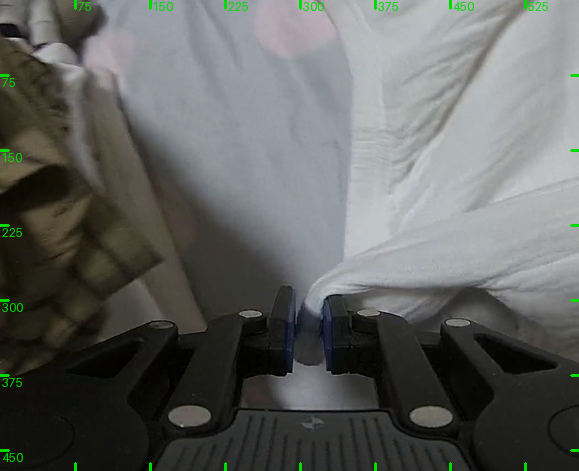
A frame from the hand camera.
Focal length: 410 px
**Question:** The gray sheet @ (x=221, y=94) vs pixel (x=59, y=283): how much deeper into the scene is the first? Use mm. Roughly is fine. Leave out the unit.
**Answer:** 148

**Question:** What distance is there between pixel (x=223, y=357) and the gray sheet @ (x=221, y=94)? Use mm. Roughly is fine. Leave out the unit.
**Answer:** 206

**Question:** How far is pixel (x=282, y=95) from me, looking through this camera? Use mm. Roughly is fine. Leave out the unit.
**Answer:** 238

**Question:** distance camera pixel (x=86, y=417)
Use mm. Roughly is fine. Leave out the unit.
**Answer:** 58

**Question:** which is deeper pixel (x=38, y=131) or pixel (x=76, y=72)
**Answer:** pixel (x=76, y=72)

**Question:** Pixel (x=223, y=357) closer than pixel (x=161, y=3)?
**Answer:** yes

